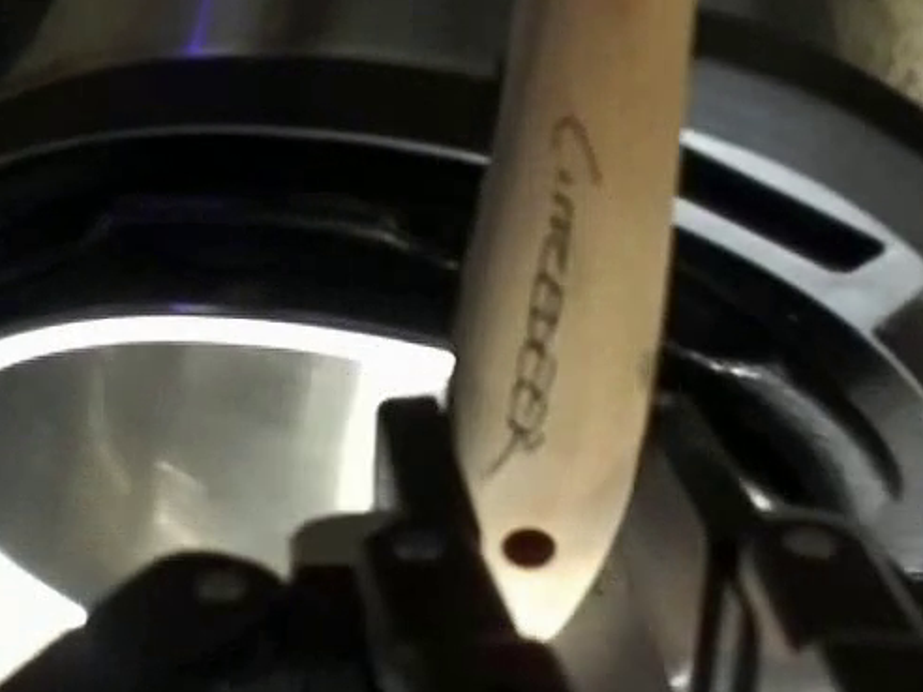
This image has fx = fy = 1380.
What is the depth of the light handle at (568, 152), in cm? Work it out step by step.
True size ≈ 2.0 cm
Opposite edges: (495, 144), (677, 166)
Size in pixels = √((677 − 495)² + (166 − 144)²) = 183 px
Distance = focal length × true size / size in pixels = 1380 × 2.0 / 183 = 15.1 cm
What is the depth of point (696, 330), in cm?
21.7
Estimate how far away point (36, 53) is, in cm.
24.4
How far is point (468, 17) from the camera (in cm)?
21.9
